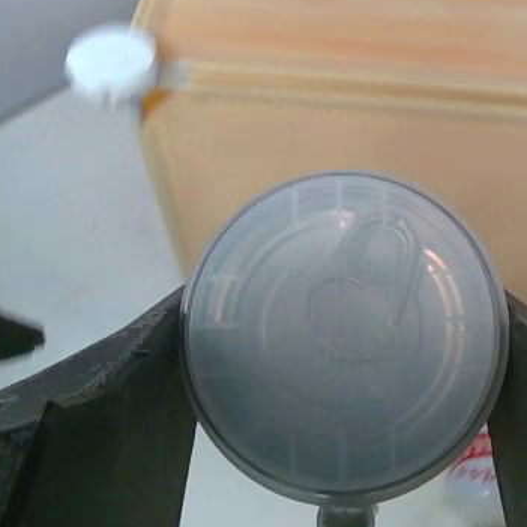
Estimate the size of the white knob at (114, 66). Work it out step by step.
Actual size ~ 3.7 cm
Edges: (65, 66), (156, 66)
Apparent size = 156 - 65 = 91 px
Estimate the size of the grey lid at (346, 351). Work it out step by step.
Actual size ~ 6.1 cm
Edges: (346, 174), (346, 494)
Apparent size = 494 - 174 = 320 px
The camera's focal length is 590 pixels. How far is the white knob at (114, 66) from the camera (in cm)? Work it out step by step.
Depth = focal length * actual size / apparent size = 590 * 3.7 / 91 = 24.0 cm
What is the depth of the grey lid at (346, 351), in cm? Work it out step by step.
Depth = focal length * actual size / apparent size = 590 * 6.1 / 320 = 11.2 cm
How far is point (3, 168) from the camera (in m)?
0.592
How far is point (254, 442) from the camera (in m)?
0.108
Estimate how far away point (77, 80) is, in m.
0.236
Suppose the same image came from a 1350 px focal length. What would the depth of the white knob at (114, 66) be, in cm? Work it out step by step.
Depth = focal length * actual size / apparent size = 1350 * 3.7 / 91 = 54.9 cm
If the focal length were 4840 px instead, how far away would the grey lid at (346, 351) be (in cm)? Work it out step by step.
Depth = focal length * actual size / apparent size = 4840 * 6.1 / 320 = 92.3 cm
